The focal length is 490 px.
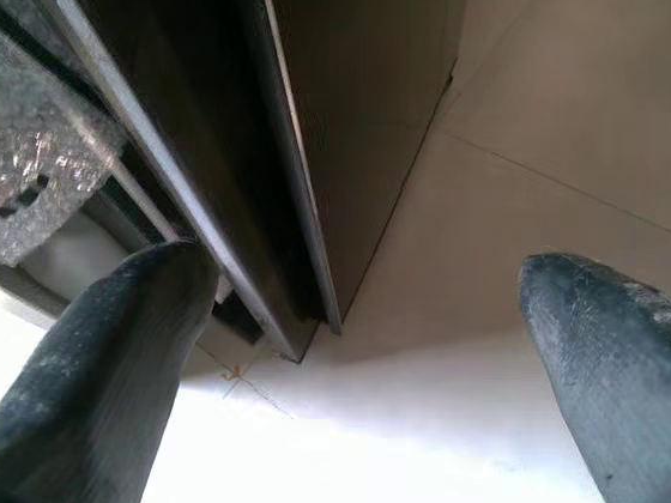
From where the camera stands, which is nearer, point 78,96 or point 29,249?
point 78,96

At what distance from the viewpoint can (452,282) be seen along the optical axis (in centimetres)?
82.6

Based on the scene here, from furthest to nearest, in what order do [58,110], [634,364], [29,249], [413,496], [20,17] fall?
[413,496] → [29,249] → [58,110] → [20,17] → [634,364]

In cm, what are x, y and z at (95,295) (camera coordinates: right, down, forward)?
(-3.6, 0.7, 7.2)

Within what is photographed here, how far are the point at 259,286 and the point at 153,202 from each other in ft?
0.440

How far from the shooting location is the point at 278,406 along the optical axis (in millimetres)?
735

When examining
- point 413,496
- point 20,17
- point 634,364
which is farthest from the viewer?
point 413,496

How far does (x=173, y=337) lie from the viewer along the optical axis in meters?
0.079

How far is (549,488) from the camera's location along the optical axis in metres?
0.657

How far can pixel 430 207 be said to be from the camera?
0.880 meters

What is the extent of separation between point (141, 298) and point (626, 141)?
1028mm

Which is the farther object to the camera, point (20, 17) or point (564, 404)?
point (20, 17)

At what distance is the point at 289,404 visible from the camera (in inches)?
28.95

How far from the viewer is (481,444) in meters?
0.688

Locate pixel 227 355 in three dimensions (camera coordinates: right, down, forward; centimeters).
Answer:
(-17.3, 16.5, 77.4)

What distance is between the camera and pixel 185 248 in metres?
0.095

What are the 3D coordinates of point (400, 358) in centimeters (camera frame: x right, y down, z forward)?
(10.3, 16.8, 76.6)

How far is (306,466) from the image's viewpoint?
69.2 centimetres

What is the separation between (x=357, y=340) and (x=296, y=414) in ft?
0.487

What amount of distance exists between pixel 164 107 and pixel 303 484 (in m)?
0.588

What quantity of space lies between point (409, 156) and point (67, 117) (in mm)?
545

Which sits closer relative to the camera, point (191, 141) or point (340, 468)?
point (191, 141)

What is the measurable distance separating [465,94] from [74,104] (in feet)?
2.614
